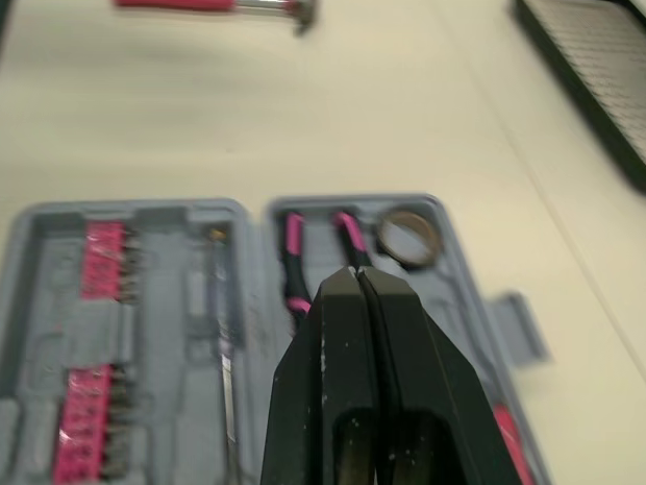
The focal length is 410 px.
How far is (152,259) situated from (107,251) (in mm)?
22

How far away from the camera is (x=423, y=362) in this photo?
62 millimetres

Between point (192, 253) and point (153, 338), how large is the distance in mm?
50

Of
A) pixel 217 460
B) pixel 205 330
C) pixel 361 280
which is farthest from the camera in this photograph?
pixel 205 330

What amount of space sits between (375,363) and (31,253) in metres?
0.214

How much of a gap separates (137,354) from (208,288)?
4.6cm

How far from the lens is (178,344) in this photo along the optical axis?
0.199 meters

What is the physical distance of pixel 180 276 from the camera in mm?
218

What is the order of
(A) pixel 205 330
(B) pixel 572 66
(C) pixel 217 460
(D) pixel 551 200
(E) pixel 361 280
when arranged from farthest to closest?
(B) pixel 572 66 → (D) pixel 551 200 → (A) pixel 205 330 → (C) pixel 217 460 → (E) pixel 361 280

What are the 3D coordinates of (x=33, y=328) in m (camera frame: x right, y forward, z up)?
(-0.139, 0.195, -0.041)

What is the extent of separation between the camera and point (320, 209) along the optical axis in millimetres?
249

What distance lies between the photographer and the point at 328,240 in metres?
0.243

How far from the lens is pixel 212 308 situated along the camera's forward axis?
21.0 cm

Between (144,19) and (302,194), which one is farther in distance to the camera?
(144,19)

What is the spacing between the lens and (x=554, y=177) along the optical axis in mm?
328

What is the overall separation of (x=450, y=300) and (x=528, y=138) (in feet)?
0.640

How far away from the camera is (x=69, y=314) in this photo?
0.189m

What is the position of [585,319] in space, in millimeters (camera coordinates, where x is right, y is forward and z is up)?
(169, 258, -50)

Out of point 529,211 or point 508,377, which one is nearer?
point 508,377

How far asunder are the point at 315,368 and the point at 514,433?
0.575ft

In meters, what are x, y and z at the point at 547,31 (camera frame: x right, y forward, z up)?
(0.228, 0.410, 0.214)

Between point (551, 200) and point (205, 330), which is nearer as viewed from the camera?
point (205, 330)

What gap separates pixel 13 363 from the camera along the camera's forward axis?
0.181 meters
